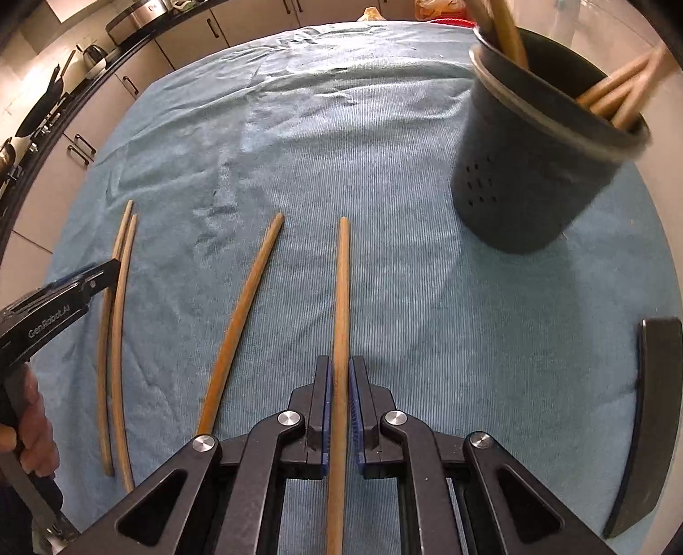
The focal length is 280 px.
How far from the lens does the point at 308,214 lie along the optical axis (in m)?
0.16

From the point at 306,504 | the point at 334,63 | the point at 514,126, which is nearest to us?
the point at 514,126

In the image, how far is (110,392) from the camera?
0.448 ft

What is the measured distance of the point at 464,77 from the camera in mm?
191

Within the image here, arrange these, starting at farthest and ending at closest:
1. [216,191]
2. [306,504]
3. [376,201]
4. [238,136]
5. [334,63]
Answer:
1. [334,63]
2. [238,136]
3. [216,191]
4. [376,201]
5. [306,504]

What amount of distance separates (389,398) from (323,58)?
32.1cm

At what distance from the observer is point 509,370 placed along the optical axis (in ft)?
0.37

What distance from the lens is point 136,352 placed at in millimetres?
145

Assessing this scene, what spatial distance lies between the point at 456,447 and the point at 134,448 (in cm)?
19.7

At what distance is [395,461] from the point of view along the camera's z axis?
6.0 centimetres

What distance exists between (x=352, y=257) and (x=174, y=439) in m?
0.15

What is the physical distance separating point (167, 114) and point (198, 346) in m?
0.30

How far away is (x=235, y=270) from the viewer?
15.3 cm

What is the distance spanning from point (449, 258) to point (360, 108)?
0.14 metres

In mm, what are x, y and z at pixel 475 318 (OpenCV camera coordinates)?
(67, 20, 125)

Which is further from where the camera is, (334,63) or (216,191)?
(334,63)

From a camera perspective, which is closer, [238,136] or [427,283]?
[427,283]

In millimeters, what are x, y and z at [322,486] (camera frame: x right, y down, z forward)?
(-9, 101, 105)

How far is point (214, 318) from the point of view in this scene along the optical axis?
0.14 meters

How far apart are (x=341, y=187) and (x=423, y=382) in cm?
11.9

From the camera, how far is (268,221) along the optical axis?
162 millimetres

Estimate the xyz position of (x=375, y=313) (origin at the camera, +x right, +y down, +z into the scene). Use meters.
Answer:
(0.017, 0.017, 0.133)

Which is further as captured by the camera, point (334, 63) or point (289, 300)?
point (334, 63)
